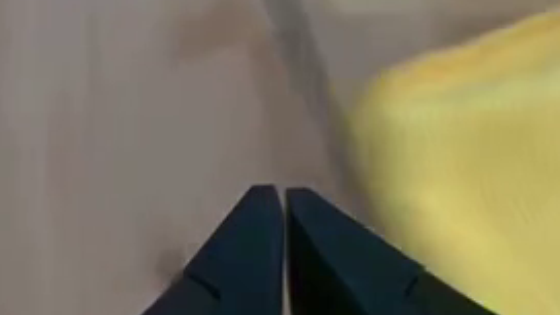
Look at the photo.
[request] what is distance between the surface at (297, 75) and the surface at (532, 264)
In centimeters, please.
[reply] 9.8 cm
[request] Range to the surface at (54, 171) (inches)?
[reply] 8.2 in
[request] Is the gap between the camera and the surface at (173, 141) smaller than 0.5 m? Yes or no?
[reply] yes
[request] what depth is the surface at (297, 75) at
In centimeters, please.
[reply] 21.1 cm
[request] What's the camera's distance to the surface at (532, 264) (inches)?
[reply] 5.3 in
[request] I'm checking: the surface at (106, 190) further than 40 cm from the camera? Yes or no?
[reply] no
